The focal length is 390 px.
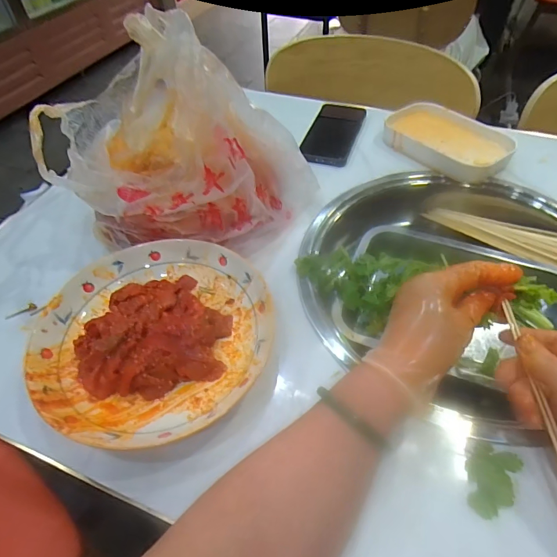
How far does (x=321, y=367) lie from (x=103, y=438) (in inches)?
7.90

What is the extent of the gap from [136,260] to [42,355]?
0.454 feet

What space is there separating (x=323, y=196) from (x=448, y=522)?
416mm

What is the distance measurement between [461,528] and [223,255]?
0.33 m

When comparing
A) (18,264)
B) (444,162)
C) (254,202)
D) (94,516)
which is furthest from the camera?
(94,516)

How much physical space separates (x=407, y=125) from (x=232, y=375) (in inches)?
19.92

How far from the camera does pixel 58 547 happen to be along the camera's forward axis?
1.810 feet

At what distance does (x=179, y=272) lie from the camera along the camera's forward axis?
45.8 centimetres

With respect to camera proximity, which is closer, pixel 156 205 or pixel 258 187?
pixel 156 205

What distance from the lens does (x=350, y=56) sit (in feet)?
2.46

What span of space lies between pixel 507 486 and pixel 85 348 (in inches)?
15.15

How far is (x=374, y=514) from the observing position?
30.1 cm

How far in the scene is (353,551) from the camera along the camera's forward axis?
0.28 metres

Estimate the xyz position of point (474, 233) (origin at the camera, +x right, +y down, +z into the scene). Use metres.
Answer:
(0.273, -0.063, 0.542)

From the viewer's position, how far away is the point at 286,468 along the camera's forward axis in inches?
10.38

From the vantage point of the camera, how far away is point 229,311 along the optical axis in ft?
1.39

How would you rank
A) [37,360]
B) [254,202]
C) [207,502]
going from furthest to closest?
[254,202]
[37,360]
[207,502]

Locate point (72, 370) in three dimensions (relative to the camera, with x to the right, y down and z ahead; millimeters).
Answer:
(-202, 90, 385)

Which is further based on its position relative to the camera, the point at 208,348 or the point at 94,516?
the point at 94,516

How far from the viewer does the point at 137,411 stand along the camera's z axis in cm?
35.5

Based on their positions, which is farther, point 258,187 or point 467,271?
point 258,187

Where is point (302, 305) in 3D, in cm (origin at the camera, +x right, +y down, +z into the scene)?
(2.8, 3.0, 43.8)

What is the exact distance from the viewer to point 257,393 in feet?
1.22
